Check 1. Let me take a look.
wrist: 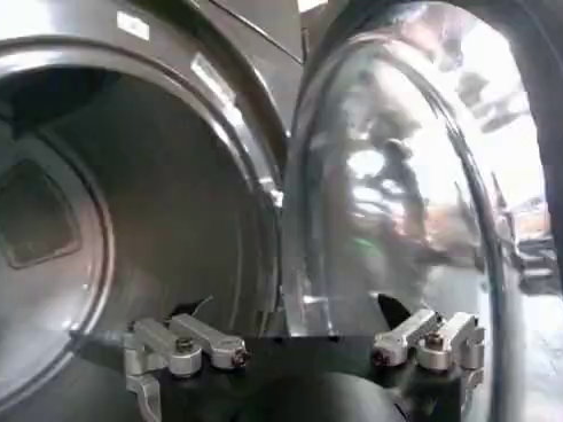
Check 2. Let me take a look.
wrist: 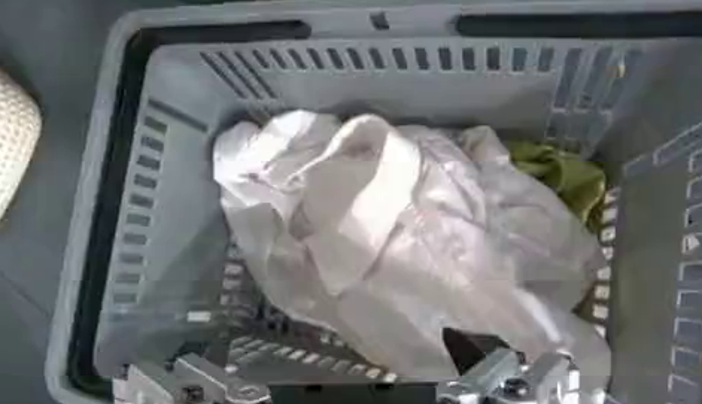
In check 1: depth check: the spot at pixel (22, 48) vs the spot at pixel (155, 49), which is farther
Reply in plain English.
Between the spot at pixel (22, 48) and the spot at pixel (155, 49), the object deeper in the scene is the spot at pixel (155, 49).
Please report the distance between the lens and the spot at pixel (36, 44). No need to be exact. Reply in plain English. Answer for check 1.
Along the camera's viewing axis, the spot at pixel (36, 44) is 307 millimeters out.
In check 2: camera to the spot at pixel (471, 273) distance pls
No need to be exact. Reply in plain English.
Seen from the camera, the spot at pixel (471, 273) lies at a depth of 378 millimeters.
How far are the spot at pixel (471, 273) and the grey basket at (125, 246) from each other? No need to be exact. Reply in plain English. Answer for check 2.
The segment joining the spot at pixel (471, 273) and the grey basket at (125, 246) has a length of 273 millimeters.
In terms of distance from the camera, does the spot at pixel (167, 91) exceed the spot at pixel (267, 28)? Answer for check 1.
No
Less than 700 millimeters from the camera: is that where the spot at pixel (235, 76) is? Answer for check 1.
Yes
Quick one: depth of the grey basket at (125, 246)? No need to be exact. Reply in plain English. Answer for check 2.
Along the camera's viewing axis, the grey basket at (125, 246) is 384 millimeters out.
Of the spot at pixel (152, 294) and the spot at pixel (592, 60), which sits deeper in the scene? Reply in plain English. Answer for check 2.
Between the spot at pixel (152, 294) and the spot at pixel (592, 60), the one lying at greater depth is the spot at pixel (152, 294).
